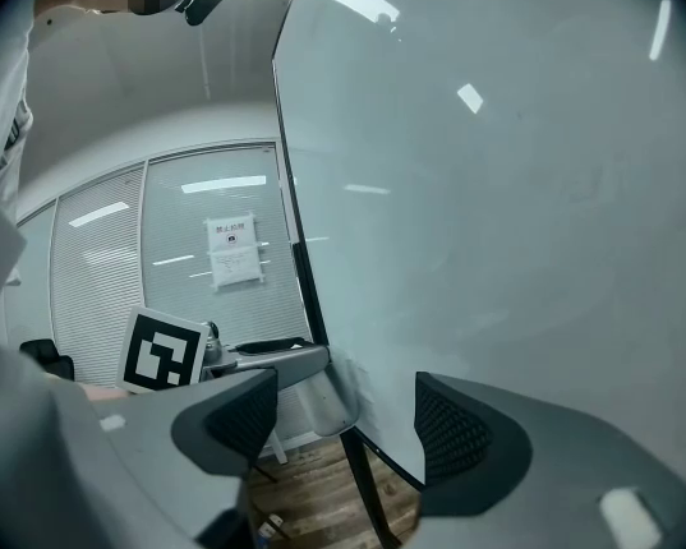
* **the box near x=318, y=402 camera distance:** 20 cm
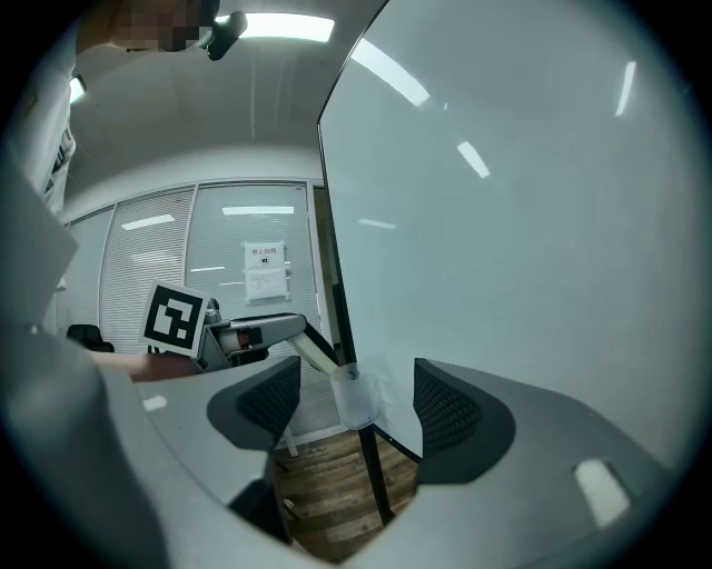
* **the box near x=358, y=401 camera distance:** 23 cm
